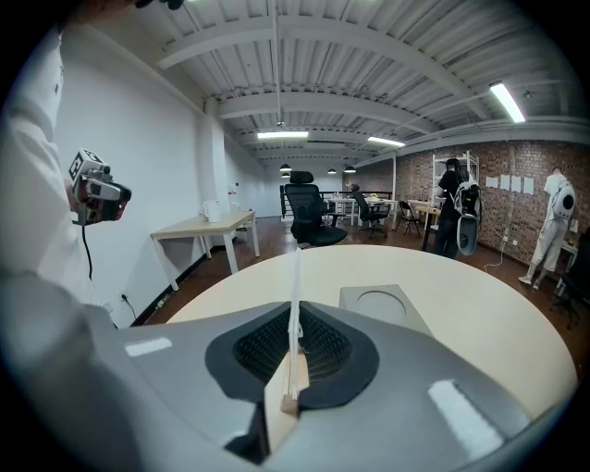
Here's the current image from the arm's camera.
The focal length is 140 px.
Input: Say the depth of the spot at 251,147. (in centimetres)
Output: 482 centimetres.
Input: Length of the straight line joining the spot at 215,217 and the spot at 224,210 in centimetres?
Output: 129 centimetres.
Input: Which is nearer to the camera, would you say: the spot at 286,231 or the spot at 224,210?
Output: The spot at 224,210.
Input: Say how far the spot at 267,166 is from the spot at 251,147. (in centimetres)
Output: 96 centimetres.
